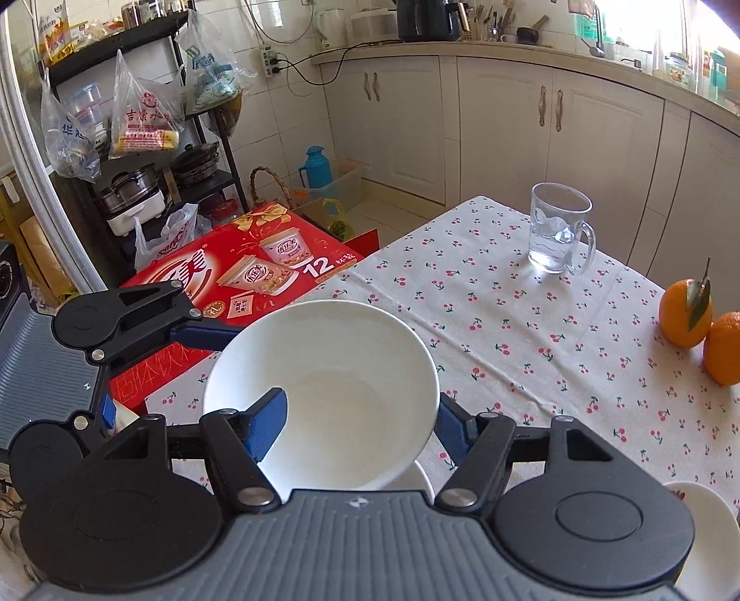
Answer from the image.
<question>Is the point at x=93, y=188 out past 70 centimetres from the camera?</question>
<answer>yes</answer>
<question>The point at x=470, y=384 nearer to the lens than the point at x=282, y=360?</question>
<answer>no</answer>
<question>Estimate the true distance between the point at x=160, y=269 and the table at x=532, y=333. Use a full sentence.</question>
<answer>The vector from the point at x=160, y=269 to the table at x=532, y=333 has a length of 63.3 centimetres.</answer>
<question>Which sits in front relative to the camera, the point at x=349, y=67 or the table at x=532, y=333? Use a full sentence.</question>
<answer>In the comparison between the point at x=349, y=67 and the table at x=532, y=333, the closer to the camera is the table at x=532, y=333.</answer>
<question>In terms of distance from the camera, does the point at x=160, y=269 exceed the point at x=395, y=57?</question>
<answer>no</answer>
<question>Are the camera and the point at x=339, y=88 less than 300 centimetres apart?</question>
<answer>yes</answer>
